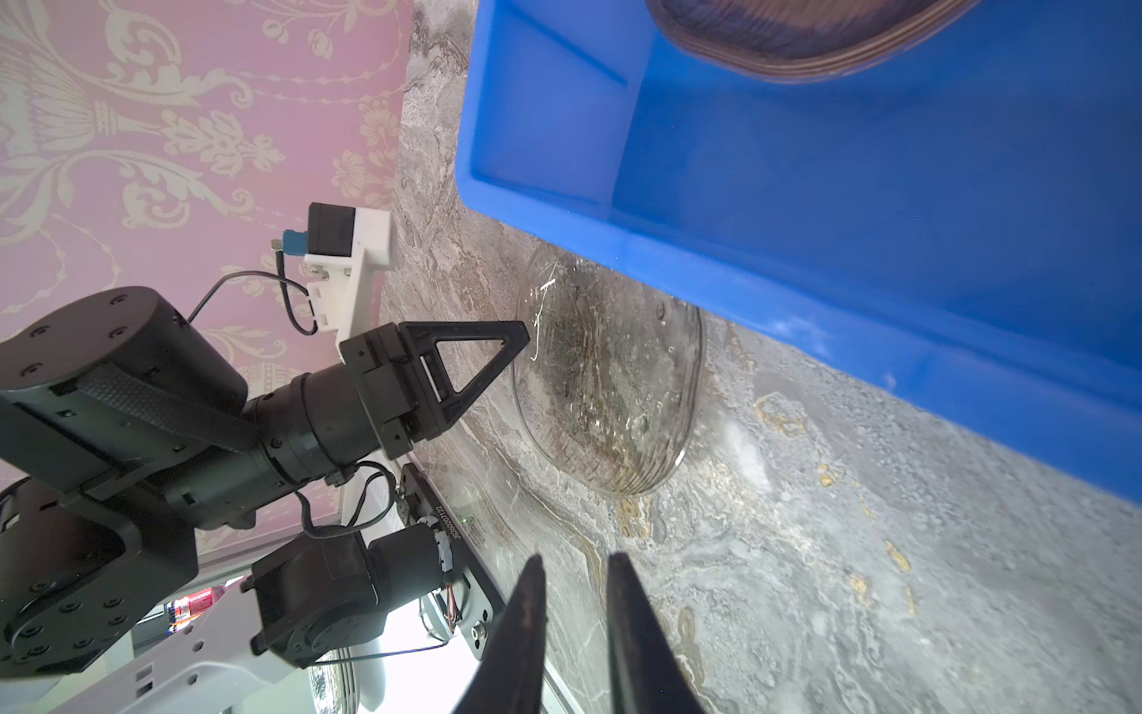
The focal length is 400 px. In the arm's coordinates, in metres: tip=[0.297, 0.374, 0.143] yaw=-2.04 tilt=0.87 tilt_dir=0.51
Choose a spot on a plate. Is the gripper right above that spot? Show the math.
Plate: pixel (609, 383)
Going straight down, the gripper lands at: (768, 463)
Offset right in the image ≈ -0.095 m
Offset up in the image ≈ 0.028 m
Image right, in the arm's axes = (cos(yaw), sin(yaw)) = (cos(-2.04), sin(-2.04)) = (-0.452, -0.892)
Image up, in the arm's axes = (-sin(yaw), cos(yaw)) = (0.892, -0.452)
Move = offset right * image right + offset up * image up = -0.095 * (-0.452, -0.892) + 0.028 * (0.892, -0.452) = (0.068, 0.072) m
Target = tip + move = (0.297, 0.374) + (0.068, 0.072) = (0.365, 0.446) m
Length of the move = sqrt(0.068^2 + 0.072^2) = 0.099 m
Lined up (within 0.02 m)? 0.099 >= 0.02, so no
